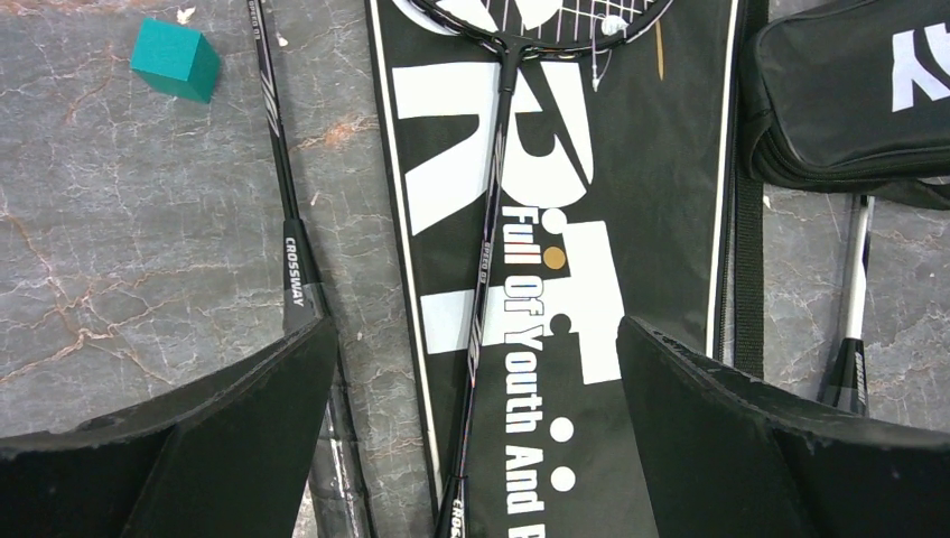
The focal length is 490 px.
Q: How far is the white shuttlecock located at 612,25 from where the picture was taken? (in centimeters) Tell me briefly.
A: 26.6 cm, roughly.
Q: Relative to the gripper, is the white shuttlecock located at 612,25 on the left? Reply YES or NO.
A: NO.
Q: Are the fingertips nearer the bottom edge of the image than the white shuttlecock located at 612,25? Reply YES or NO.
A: YES.
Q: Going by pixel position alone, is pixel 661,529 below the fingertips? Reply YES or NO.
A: YES.
